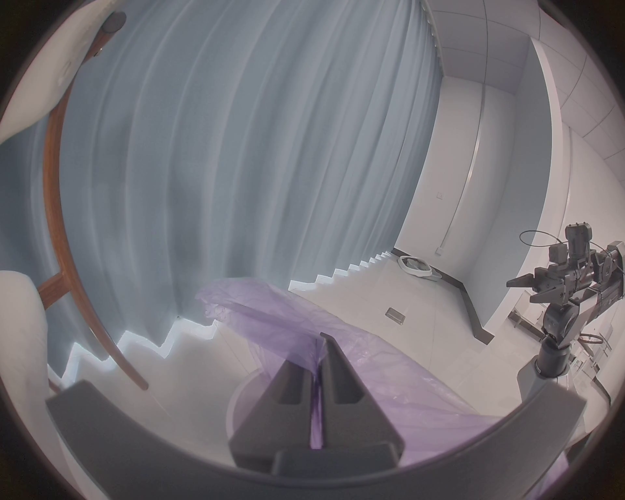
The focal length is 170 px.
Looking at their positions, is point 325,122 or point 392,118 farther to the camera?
point 392,118

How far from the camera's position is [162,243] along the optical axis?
353mm

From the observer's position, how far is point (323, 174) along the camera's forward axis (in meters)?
0.63

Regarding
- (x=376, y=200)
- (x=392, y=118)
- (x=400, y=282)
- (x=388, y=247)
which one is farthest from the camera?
(x=388, y=247)

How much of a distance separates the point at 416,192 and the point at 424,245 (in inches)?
26.36

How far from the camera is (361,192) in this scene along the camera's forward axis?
2.998 ft

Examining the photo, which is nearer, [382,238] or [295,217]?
[295,217]

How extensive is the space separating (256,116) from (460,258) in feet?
7.79

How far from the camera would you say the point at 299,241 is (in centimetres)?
71.6

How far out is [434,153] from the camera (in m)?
1.57

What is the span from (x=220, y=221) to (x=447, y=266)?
235.7 centimetres

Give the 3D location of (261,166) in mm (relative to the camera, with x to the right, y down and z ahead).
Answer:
(-152, -252, 459)

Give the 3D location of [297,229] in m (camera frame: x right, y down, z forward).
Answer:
(-0.063, -0.090, 0.693)

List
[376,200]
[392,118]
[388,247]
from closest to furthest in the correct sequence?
[392,118]
[376,200]
[388,247]

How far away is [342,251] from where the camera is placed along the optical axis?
43.14 inches

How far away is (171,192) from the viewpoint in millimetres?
321

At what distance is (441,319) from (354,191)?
107.0 cm

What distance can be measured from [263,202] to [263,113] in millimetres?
271

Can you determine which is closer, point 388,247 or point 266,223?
point 266,223

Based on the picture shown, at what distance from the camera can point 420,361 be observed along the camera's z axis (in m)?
0.62

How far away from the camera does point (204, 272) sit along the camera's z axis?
0.42 meters

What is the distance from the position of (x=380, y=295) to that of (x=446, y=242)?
4.512ft

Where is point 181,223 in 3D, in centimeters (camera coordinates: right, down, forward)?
(-32.9, -6.8, 35.8)
